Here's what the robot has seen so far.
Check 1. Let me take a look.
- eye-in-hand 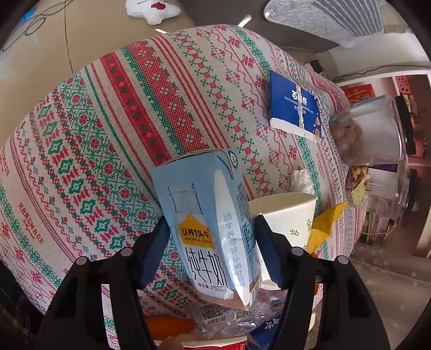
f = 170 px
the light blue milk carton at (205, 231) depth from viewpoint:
8.8 centimetres
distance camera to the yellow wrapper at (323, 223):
18.2 centimetres
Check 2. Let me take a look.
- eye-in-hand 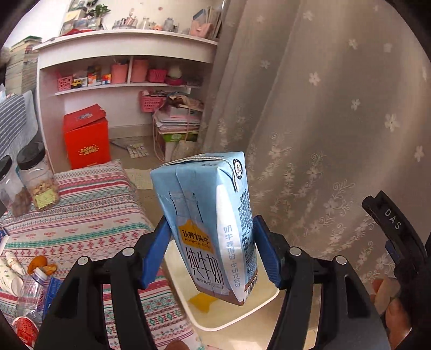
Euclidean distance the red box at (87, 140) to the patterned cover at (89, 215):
55.8 centimetres
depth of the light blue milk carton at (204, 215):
8.6 centimetres
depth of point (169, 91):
105.3 centimetres
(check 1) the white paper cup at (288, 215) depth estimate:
12.2 centimetres
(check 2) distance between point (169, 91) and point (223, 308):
123.8 centimetres
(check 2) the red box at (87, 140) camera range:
66.4 centimetres
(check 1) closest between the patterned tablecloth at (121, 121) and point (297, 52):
the patterned tablecloth at (121, 121)
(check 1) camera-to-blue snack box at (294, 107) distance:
15.7 centimetres
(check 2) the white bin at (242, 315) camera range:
25.2 centimetres
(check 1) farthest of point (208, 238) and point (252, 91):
point (252, 91)
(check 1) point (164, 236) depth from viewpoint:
9.9 centimetres
